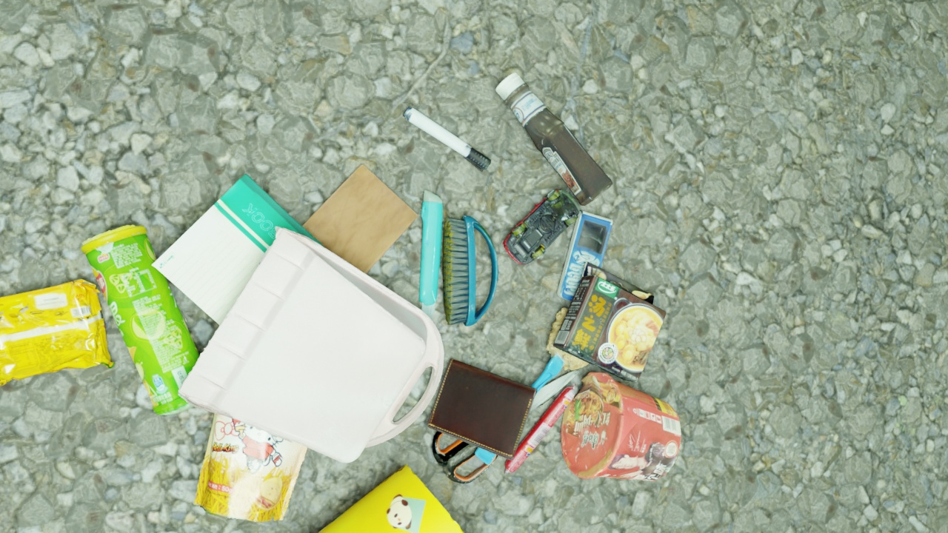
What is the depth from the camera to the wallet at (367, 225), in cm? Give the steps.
Edges: (386, 185), (327, 249)
True size across the line of sight ~ 11.1 cm
Apparent size = sqrt((386 - 327)**2 + (249 - 185)**2) = 87 px
Focal length ~ 680 px
Depth = focal length * true size / apparent size = 680 * 11.1 / 87 = 86.8 cm
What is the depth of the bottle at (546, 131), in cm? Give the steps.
Edges: (503, 78), (598, 195)
True size across the line of sight ~ 19.8 cm
Apparent size = sqrt((598 - 503)**2 + (195 - 78)**2) = 151 px
Depth = focal length * true size / apparent size = 680 * 19.8 / 151 = 89.2 cm
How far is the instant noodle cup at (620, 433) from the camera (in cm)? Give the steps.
Edges: (560, 429), (681, 429)
True size across the line of sight ~ 15.9 cm
Apparent size = 681 - 560 = 121 px
Depth = focal length * true size / apparent size = 680 * 15.9 / 121 = 89.4 cm
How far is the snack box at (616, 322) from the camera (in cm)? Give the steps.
Edges: (569, 304), (655, 342)
True size across the line of sight ~ 12.2 cm
Apparent size = sqrt((655 - 569)**2 + (342 - 304)**2) = 94 px
Depth = focal length * true size / apparent size = 680 * 12.2 / 94 = 88.3 cm
